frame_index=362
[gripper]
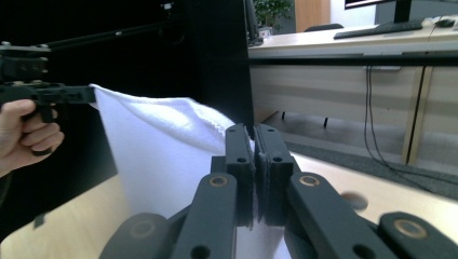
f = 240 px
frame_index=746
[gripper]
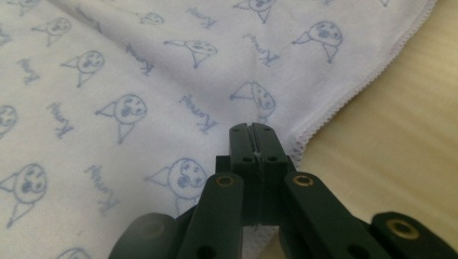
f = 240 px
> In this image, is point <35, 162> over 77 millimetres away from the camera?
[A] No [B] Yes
[B] Yes
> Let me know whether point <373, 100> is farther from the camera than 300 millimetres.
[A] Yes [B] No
[B] No
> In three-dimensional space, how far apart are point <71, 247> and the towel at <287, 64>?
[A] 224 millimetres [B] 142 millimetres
[B] 142 millimetres
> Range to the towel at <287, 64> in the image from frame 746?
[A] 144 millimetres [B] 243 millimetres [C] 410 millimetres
[A] 144 millimetres
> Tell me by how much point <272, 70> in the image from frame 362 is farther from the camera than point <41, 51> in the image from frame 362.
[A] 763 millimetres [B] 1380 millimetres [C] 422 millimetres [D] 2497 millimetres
[B] 1380 millimetres
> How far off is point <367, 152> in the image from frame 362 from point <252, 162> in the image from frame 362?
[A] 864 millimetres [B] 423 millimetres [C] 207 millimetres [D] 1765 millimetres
[D] 1765 millimetres
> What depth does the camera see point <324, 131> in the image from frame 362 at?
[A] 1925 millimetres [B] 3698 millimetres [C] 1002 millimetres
[A] 1925 millimetres
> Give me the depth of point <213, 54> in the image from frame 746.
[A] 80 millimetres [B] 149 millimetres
[B] 149 millimetres
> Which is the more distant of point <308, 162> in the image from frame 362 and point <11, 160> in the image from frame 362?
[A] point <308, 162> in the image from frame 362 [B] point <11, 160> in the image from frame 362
[A] point <308, 162> in the image from frame 362
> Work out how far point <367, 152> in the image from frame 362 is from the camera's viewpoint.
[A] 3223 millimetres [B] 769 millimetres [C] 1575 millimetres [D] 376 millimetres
[C] 1575 millimetres
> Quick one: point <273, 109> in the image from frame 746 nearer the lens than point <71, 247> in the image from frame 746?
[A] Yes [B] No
[B] No
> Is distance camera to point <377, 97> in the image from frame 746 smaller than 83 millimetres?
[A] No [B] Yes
[A] No
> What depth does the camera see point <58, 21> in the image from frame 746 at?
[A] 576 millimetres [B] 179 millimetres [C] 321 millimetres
[B] 179 millimetres
